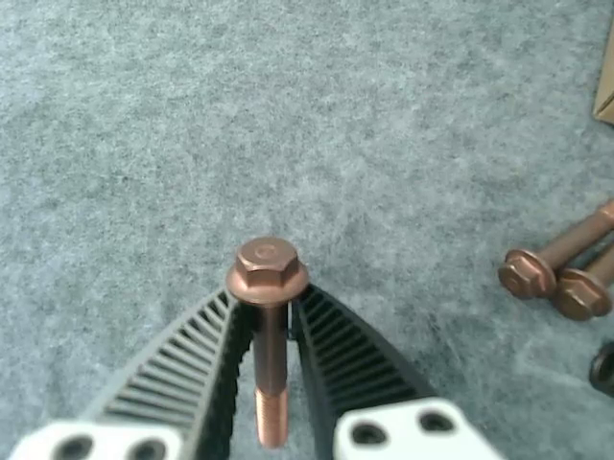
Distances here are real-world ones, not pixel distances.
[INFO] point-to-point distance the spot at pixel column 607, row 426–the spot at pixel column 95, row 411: 15 cm
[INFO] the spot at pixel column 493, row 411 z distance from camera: 14 cm
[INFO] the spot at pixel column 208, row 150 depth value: 19 cm
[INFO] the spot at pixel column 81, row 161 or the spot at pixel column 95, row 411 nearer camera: the spot at pixel column 95, row 411
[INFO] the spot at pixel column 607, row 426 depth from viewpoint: 14 cm
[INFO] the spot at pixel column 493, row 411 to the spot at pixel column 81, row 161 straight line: 19 cm
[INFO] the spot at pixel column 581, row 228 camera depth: 16 cm
